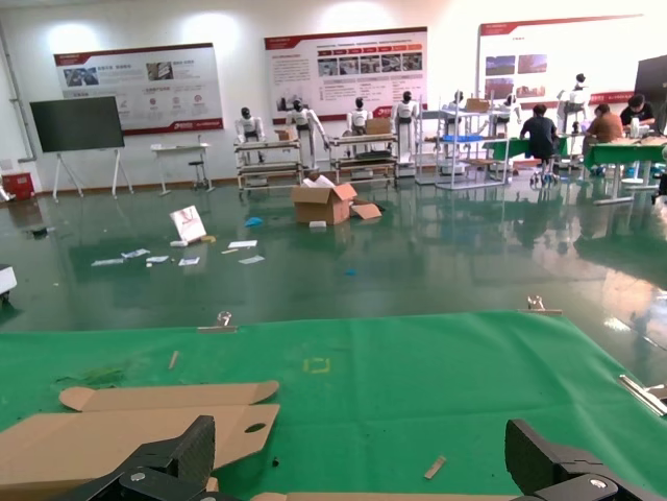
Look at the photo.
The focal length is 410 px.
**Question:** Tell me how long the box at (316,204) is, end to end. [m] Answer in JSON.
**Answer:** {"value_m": 0.59}

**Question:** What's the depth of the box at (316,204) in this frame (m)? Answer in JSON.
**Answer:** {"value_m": 4.41}

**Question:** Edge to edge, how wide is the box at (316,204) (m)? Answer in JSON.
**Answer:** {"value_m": 0.35}

